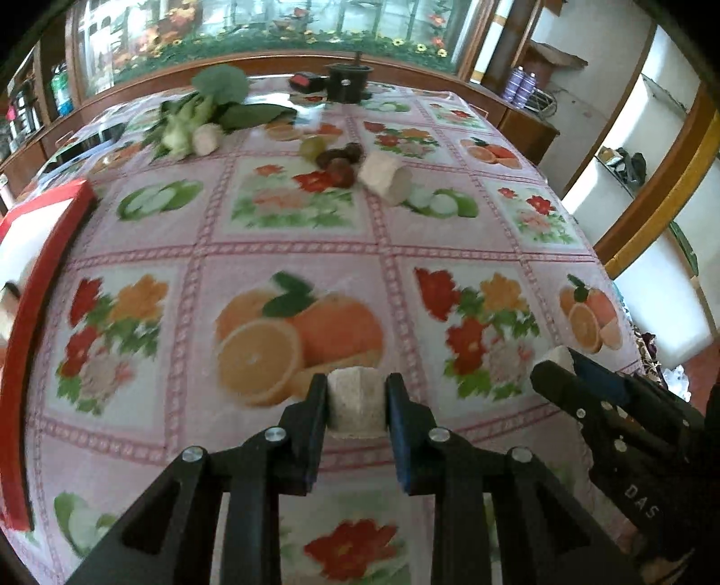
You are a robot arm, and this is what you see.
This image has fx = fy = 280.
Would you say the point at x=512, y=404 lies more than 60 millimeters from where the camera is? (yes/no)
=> Yes
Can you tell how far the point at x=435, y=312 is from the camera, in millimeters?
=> 162 millimeters
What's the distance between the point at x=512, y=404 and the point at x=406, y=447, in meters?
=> 0.102 meters
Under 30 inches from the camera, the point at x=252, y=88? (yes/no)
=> Yes
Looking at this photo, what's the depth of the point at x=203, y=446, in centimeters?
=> 10.2 centimeters
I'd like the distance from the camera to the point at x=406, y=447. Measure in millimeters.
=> 74 millimeters
